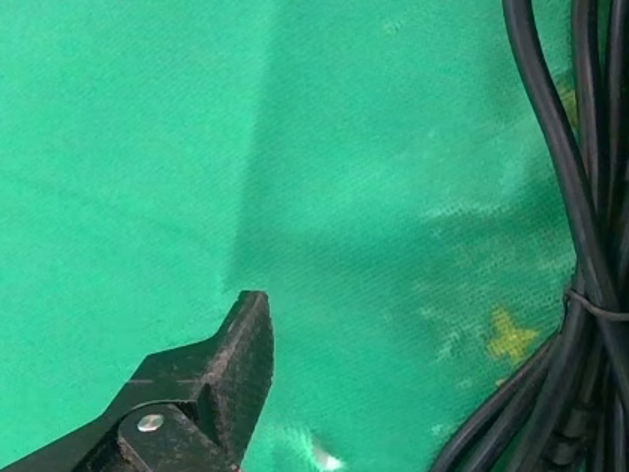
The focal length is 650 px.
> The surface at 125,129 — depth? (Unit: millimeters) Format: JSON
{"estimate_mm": 193}
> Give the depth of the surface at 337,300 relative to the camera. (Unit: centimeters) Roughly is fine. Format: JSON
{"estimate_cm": 18}
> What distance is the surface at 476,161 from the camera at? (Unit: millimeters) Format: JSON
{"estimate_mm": 158}
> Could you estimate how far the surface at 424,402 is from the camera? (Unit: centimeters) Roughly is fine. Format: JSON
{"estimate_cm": 17}
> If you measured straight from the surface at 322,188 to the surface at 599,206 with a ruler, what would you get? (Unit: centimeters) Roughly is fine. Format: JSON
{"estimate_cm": 7}
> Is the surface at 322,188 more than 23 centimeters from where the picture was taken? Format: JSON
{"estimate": false}
